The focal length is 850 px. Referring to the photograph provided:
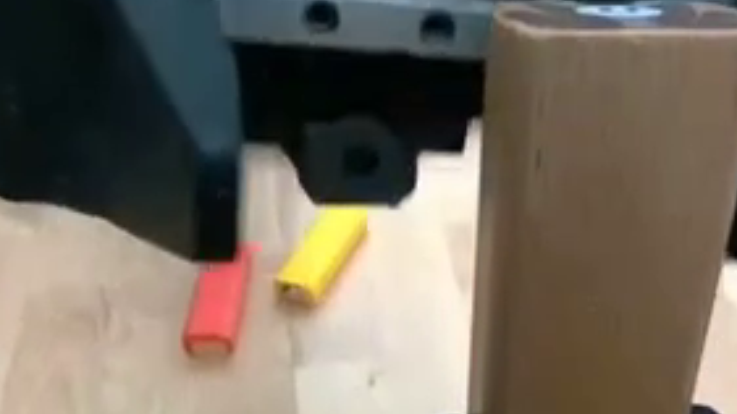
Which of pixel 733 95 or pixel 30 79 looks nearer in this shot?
pixel 733 95

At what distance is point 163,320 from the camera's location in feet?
1.480

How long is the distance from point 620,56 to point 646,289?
0.025 metres

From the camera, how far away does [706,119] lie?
8.2 cm

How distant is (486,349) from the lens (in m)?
0.093

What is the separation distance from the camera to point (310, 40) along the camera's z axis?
5.64 inches

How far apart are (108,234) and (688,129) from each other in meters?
0.465

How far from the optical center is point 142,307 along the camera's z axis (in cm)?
45.9

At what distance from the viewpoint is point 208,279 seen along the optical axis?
454 millimetres

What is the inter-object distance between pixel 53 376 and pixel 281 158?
206 mm

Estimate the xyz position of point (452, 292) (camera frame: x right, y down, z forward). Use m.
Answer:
(0.046, 0.046, 0.456)

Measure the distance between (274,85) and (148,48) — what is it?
71 mm

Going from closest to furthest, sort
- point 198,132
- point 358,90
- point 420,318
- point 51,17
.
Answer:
point 198,132 → point 51,17 → point 358,90 → point 420,318

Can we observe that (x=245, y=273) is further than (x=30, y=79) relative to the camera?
Yes

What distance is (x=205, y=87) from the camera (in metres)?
0.081

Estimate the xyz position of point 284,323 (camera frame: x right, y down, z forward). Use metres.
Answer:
(-0.043, 0.061, 0.444)

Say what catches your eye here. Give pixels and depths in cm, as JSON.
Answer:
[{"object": "tan block", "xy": [601, 281], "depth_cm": 8.8}]

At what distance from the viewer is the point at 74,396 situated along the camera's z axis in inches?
16.19
